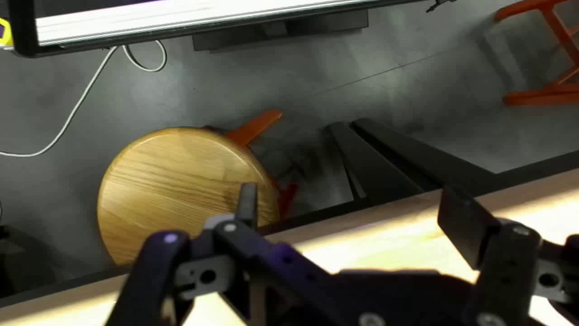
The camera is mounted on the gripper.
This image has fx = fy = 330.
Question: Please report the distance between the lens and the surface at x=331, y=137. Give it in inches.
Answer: Estimated at 50.0 in.

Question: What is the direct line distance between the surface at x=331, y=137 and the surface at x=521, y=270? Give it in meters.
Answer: roughly 1.191 m

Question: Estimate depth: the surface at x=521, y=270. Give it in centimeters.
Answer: Close to 8.9 cm.

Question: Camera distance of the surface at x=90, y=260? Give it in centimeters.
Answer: Roughly 142.9 cm from the viewpoint.

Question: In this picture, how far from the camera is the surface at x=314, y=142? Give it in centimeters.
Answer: Its depth is about 127.5 cm.

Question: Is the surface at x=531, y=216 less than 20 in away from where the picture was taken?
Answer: Yep.

